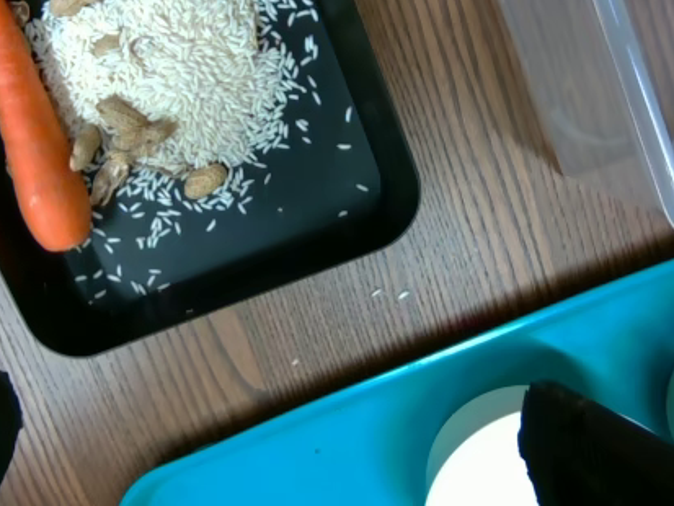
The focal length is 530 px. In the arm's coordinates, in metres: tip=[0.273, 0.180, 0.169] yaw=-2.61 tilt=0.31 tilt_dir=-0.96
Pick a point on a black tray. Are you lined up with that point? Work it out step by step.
Black tray: pixel (278, 244)
Spot straight below the gripper: (277, 228)
Gap right in the picture ≈ 0.000 m
Gap up in the picture ≈ -0.007 m
Picture right, in the arm's axes = (cos(yaw), sin(yaw)) = (cos(-2.61), sin(-2.61)) = (-0.862, -0.507)
Picture up, in the arm's axes = (-sin(yaw), cos(yaw)) = (0.507, -0.862)
Move = gap right · picture right + gap up · picture up = 0.000 · (-0.862, -0.507) + (-0.007) · (0.507, -0.862) = (-0.004, 0.006) m
New position = tip + move = (0.273, 0.180) + (-0.004, 0.006) = (0.269, 0.186) m
Distance to move = √((-0.004)² + 0.006²) = 0.007 m
Lined up (within 0.02 m)? 0.007 < 0.02, so yes
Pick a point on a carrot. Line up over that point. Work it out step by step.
Carrot: pixel (49, 186)
Spot straight below the gripper: (277, 228)
Gap right in the picture ≈ -0.103 m
Gap up in the picture ≈ 0.022 m
Picture right, in the arm's axes = (cos(yaw), sin(yaw)) = (cos(-2.61), sin(-2.61)) = (-0.862, -0.507)
Picture up, in the arm's axes = (-sin(yaw), cos(yaw)) = (0.507, -0.862)
Move = gap right · picture right + gap up · picture up = -0.103 · (-0.862, -0.507) + 0.022 · (0.507, -0.862) = (0.100, 0.033) m
New position = tip + move = (0.273, 0.180) + (0.100, 0.033) = (0.373, 0.213) m
Distance to move = √(0.100² + 0.033²) = 0.105 m
Lined up before moving (within 0.02 m)? 0.105 ≥ 0.02, so no
